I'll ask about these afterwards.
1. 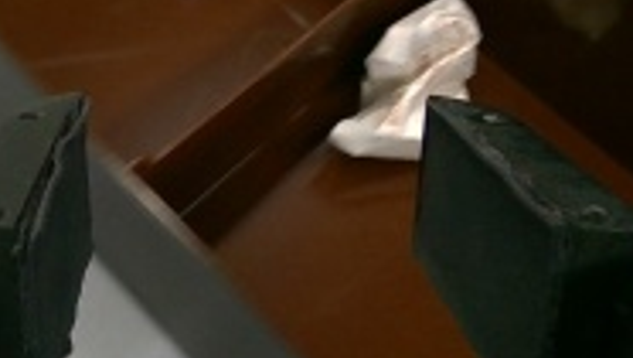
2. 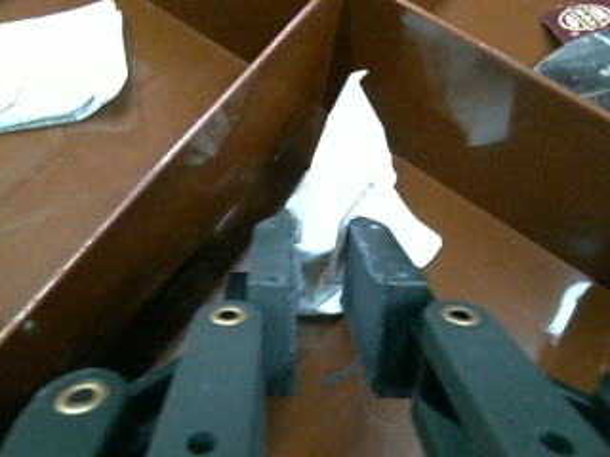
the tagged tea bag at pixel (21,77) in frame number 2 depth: 120 millimeters.
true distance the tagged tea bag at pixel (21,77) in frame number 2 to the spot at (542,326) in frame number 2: 168 millimeters.
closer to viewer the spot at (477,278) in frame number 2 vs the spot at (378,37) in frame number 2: The spot at (378,37) in frame number 2.
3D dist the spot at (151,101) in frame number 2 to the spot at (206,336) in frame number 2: 95 millimeters.
